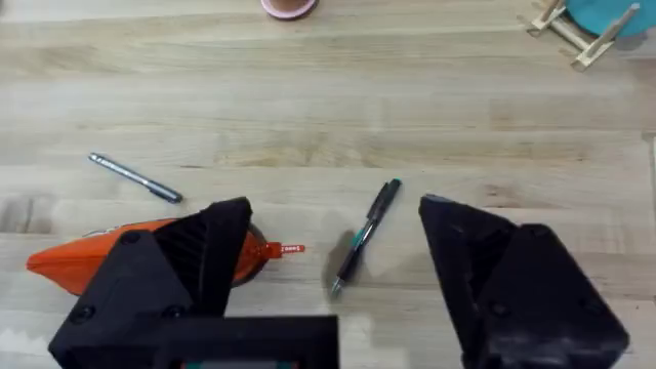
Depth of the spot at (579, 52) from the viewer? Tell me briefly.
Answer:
Depth: 44.4cm.
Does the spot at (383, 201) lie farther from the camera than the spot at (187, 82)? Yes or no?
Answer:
No
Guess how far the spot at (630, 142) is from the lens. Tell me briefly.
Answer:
Close to 40.9cm.
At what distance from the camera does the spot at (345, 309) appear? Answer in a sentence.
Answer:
I'd estimate 40.3cm.
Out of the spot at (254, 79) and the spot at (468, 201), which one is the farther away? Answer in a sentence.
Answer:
The spot at (254, 79) lies farther out.
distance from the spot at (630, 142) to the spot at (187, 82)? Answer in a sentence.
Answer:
I get 53.9cm.
